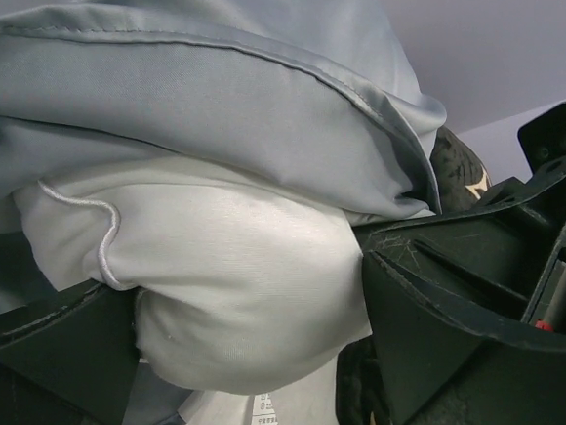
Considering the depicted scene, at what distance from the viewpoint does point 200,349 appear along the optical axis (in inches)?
4.40

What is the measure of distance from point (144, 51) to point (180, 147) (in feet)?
0.082

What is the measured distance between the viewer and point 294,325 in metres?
0.121

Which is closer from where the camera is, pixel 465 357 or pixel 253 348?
pixel 465 357

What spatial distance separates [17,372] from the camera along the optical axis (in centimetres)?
6.6

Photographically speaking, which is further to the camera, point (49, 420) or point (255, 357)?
point (255, 357)

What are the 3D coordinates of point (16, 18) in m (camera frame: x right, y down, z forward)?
(-0.062, -0.045, 0.087)

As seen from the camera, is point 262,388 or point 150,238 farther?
point 262,388

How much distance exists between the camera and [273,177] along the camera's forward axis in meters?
0.111

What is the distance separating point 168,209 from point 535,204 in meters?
0.158

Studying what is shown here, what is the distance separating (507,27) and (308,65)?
26.72 inches

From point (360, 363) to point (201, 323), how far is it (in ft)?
1.589

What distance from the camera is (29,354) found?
7.0 cm

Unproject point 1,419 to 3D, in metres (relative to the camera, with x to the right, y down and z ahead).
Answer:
(-0.049, 0.036, 0.065)

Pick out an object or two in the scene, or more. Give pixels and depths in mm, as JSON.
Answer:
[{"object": "pillow", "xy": [238, 270], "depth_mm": 106}, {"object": "pillowcase hem", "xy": [258, 84], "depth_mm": 104}]

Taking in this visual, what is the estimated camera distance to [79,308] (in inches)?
3.51

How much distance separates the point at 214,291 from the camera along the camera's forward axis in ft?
0.349

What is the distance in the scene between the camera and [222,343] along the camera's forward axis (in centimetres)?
11.1
